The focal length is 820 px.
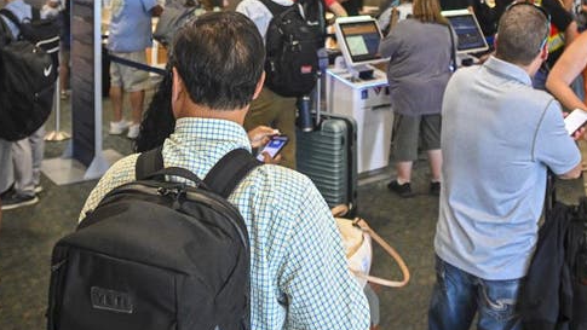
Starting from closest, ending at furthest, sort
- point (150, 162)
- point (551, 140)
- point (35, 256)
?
1. point (150, 162)
2. point (551, 140)
3. point (35, 256)

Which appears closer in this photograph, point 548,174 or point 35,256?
point 548,174

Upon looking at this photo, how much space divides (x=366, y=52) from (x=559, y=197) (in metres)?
1.70

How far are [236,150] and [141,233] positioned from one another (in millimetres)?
262

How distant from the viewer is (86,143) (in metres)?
6.21

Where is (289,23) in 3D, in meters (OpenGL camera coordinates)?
(-0.02, 0.79, -4.59)

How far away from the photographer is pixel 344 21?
5.91 metres

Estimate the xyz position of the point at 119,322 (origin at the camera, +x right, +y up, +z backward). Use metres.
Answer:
(-0.25, -0.23, -1.26)

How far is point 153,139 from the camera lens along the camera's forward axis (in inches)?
96.2

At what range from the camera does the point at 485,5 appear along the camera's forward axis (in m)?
7.55

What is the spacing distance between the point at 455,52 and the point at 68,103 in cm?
498

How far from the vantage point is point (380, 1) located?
495 inches

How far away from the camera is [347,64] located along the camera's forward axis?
225 inches

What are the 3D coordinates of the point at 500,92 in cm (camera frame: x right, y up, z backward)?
(58, 20, -226)

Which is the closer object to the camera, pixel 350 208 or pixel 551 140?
pixel 551 140

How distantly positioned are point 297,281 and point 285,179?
0.18 meters

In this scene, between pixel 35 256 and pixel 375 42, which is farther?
pixel 375 42

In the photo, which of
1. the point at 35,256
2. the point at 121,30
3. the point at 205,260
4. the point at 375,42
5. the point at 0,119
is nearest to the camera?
the point at 205,260

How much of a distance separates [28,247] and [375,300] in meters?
2.94

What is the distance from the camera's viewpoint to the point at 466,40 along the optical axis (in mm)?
6491

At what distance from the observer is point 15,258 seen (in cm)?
463

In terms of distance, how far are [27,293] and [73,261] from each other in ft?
10.0

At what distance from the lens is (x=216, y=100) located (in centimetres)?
144
